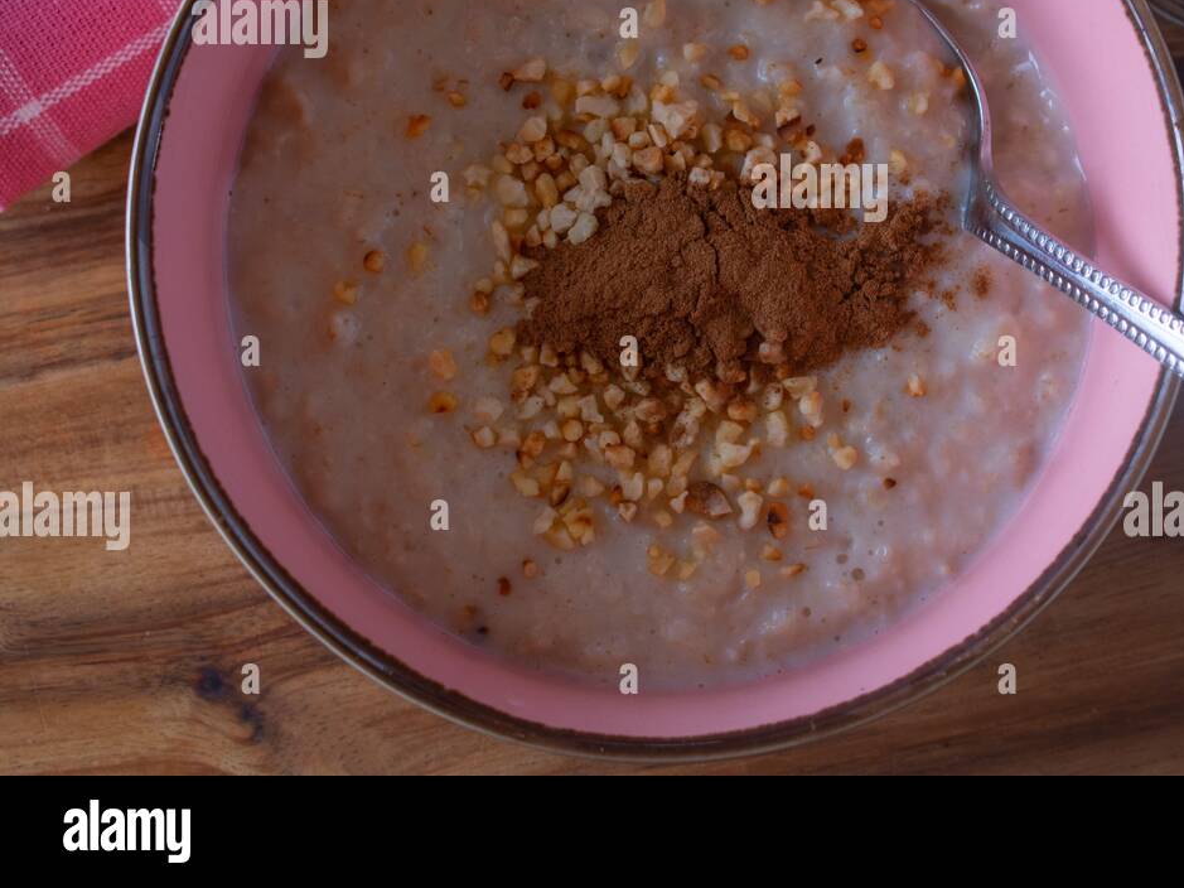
I'm wondering how far the brown rim of bowl at pixel [290, 585] is from the ground cinnamon pile at pixel [728, 281]. Report lengths in cm.
7.2
How long is the ground cinnamon pile at its longest point? Report lengths in cm.
5.8
